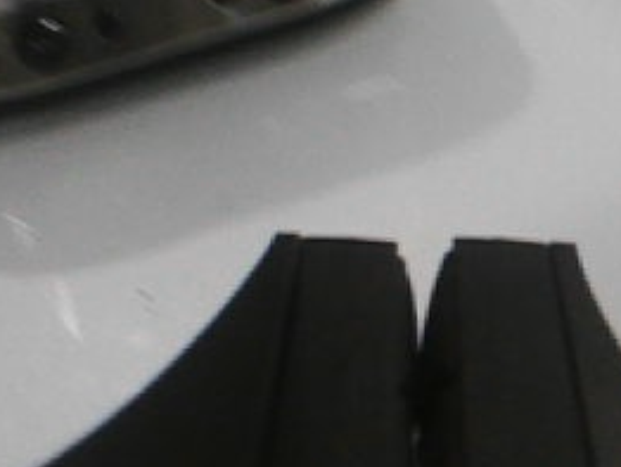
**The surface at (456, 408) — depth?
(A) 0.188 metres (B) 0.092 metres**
B

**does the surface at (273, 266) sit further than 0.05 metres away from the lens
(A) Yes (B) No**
A

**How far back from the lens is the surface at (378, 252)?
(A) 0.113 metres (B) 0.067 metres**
A

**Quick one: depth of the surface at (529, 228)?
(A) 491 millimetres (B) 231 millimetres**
A

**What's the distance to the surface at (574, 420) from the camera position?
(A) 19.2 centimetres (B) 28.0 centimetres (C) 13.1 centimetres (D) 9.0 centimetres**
D

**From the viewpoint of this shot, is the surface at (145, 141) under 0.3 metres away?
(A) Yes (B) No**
B

